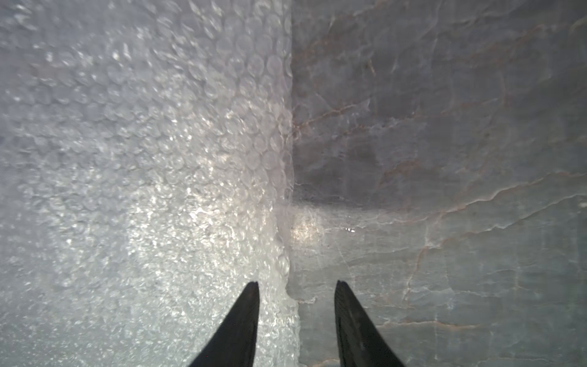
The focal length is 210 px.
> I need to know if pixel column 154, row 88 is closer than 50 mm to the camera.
no
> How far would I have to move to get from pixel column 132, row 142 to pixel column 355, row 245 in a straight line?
161 mm
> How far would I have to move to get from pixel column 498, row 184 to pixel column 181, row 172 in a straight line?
202 mm
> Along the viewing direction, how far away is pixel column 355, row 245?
143 mm
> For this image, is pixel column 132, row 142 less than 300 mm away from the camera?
yes
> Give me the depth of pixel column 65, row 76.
125 mm
